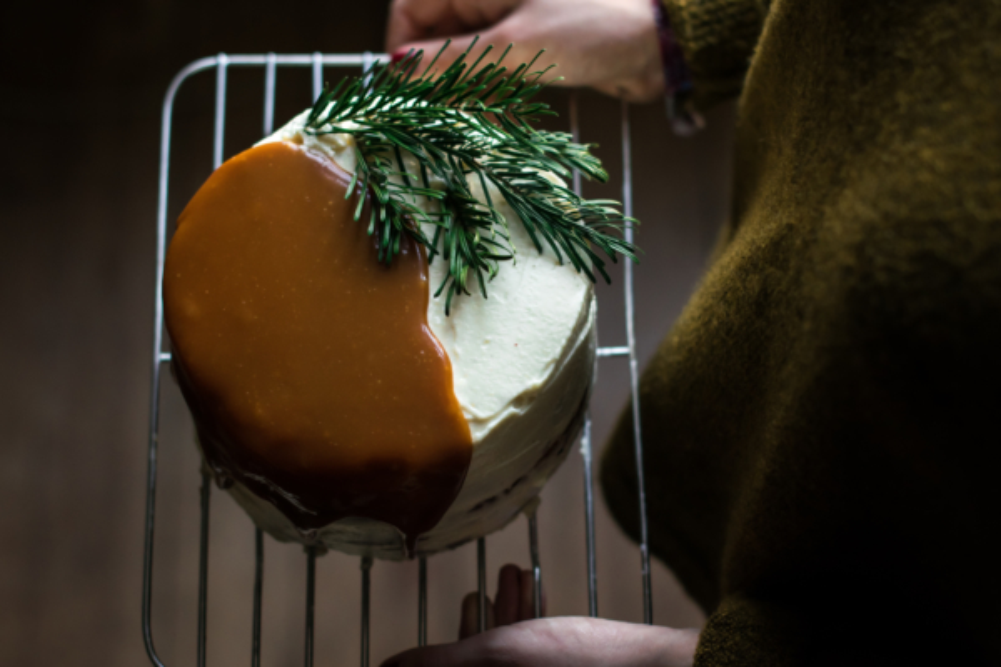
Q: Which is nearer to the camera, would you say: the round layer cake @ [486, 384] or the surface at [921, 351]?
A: surface at [921, 351]
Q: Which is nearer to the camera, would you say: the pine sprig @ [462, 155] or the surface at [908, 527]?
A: surface at [908, 527]
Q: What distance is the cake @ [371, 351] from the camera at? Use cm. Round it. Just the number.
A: 36
